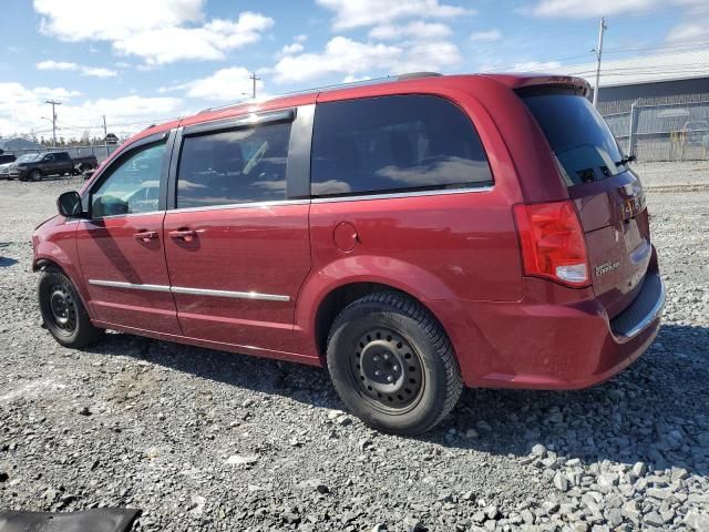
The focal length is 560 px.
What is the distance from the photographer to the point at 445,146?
287cm

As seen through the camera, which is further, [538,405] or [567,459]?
[538,405]

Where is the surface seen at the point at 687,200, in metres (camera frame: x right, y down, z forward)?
(6.55, -1.30, 11.07)

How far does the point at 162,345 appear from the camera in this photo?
4.96m

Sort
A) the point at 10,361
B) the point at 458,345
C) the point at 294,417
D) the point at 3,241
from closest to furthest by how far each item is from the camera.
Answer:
the point at 458,345 < the point at 294,417 < the point at 10,361 < the point at 3,241

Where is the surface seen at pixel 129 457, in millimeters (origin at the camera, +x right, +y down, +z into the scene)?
(-1251, 1061, 3123)

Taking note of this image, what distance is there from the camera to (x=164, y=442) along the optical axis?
3.27 m

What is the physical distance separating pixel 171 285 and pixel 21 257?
6.91 m

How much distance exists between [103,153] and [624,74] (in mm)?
39051

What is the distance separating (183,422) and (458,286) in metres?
1.95

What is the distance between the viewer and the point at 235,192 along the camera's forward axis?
3.61m

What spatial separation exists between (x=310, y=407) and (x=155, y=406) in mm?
1060

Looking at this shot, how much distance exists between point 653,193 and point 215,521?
12.5m

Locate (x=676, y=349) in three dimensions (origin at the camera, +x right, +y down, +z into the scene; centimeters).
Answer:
(230, 60, 402)

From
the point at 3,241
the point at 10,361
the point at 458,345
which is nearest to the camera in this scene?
the point at 458,345

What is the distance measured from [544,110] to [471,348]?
1280 millimetres

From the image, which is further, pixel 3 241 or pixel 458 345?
pixel 3 241

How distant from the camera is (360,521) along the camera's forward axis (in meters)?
2.49

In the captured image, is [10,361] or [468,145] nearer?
[468,145]

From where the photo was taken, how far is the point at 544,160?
105 inches

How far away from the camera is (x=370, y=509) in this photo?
2.57 m

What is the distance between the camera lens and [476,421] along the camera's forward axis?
3.26 metres

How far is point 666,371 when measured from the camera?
368 centimetres
